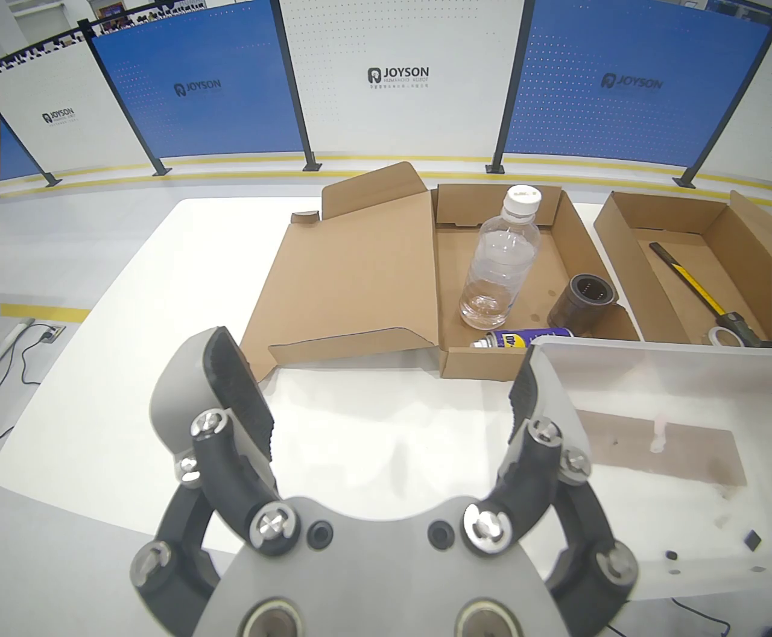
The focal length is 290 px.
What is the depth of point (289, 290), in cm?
44.1
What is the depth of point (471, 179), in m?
2.103
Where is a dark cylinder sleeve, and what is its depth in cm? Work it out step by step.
Pixel: (588, 295)
Endpoints: (562, 293), (600, 317)
Size in the image = √((600 − 562)² + (317 − 293)²) = 45 px
True size ≈ 5.2 cm
Depth = focal length × true size ÷ size in the image = 290 × 5.2 ÷ 45 = 33.5 cm
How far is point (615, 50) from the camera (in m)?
1.504
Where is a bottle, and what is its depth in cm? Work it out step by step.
Pixel: (505, 255)
Endpoints: (475, 249), (531, 265)
Size in the image = √((531 − 475)² + (265 − 249)²) = 58 px
True size ≈ 5.9 cm
Depth = focal length × true size ÷ size in the image = 290 × 5.9 ÷ 58 = 29.5 cm
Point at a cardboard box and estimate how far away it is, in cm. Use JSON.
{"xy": [360, 279], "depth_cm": 40.8}
